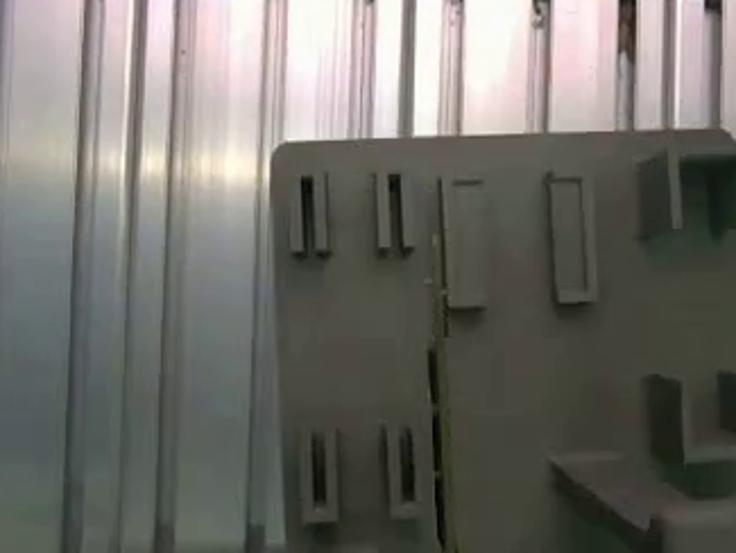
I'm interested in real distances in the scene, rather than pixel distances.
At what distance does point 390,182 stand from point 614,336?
0.118 metres

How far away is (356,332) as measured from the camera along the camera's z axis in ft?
1.270

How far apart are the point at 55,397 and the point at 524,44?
0.259 meters

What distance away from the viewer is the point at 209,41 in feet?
1.310

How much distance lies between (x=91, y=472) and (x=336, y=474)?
4.31 inches

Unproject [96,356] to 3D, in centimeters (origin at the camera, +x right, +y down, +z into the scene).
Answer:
(-11.8, 3.5, 39.3)

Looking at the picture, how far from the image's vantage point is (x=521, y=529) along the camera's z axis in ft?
1.270

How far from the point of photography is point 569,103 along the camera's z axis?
401 millimetres

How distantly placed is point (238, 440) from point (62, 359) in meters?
0.084

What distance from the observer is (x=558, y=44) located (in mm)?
402

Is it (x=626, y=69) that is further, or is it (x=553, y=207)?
(x=626, y=69)

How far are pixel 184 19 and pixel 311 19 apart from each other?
0.057m

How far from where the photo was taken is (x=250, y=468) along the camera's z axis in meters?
0.392

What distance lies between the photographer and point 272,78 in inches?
15.88

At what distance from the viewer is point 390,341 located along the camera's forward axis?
15.24 inches

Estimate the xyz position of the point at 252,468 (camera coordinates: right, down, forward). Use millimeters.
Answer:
(-50, 83, 392)

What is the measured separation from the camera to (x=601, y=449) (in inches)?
15.25

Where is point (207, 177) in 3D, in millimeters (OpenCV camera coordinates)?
(-70, -43, 397)

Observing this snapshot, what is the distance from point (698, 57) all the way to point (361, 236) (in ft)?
0.573
